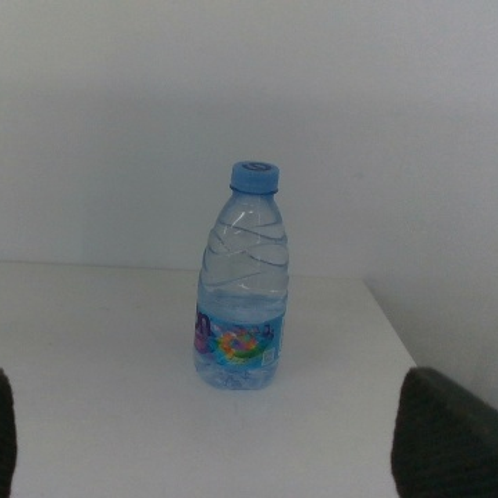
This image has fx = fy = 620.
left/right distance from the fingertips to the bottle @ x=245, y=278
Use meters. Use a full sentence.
The arm's lateral step to align the jaws with the bottle @ x=245, y=278 is 0.043 m right.
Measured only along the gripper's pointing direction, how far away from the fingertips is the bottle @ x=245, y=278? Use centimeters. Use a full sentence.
In the pointing direction, the distance still to close between the jaws and the bottle @ x=245, y=278 is 30.1 cm.
